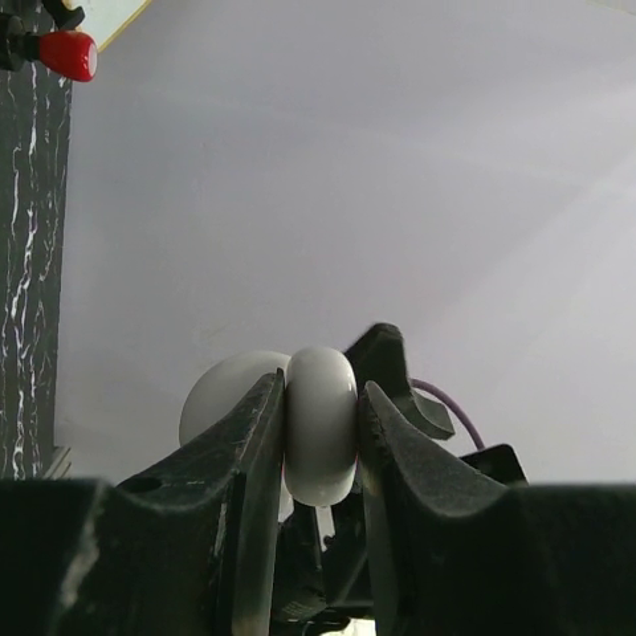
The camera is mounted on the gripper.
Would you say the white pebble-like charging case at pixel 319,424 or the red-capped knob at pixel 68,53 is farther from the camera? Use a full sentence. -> Of the white pebble-like charging case at pixel 319,424 and the red-capped knob at pixel 68,53, the more distant from the viewpoint is the red-capped knob.
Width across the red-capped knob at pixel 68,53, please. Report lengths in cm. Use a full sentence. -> The red-capped knob at pixel 68,53 is approximately 4.2 centimetres in width.
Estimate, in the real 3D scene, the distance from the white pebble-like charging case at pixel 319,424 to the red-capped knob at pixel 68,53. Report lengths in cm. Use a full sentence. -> As the crow flies, the white pebble-like charging case at pixel 319,424 to the red-capped knob at pixel 68,53 is 39.5 centimetres.
